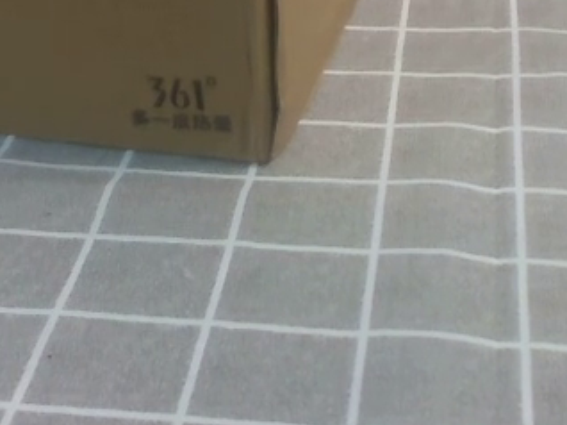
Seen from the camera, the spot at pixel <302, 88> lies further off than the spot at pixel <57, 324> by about 0.078 metres.
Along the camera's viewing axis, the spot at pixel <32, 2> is 0.370 metres out.
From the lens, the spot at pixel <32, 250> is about 0.360 metres away.
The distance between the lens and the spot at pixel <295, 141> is 0.407 metres.
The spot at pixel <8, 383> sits 0.311 metres from the camera.
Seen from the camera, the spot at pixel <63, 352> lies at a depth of 0.321 metres.
